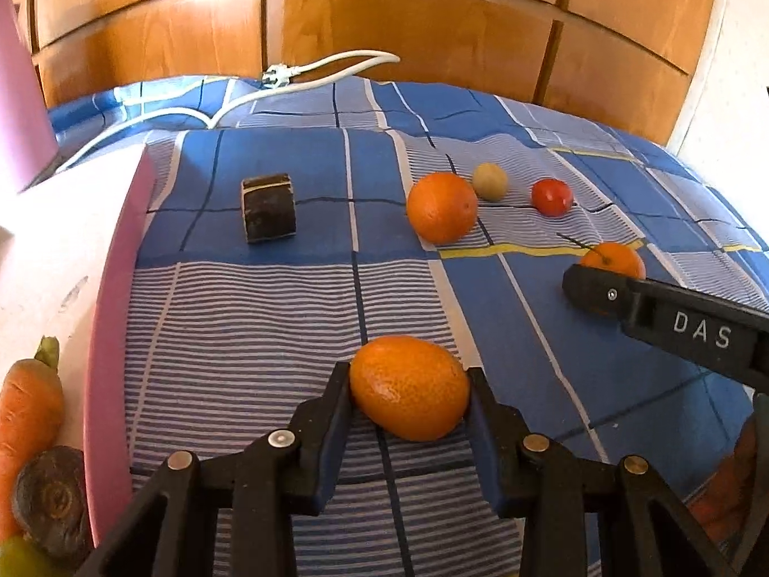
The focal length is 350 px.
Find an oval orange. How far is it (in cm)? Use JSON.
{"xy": [409, 386], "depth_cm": 9.8}
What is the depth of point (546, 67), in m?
0.410
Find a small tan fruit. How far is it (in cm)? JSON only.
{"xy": [490, 181], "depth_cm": 22.1}
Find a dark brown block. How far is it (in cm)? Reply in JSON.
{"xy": [269, 215], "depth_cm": 15.5}
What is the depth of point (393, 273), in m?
0.167
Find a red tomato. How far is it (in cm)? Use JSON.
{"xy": [552, 197], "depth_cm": 21.9}
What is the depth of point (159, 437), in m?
0.090
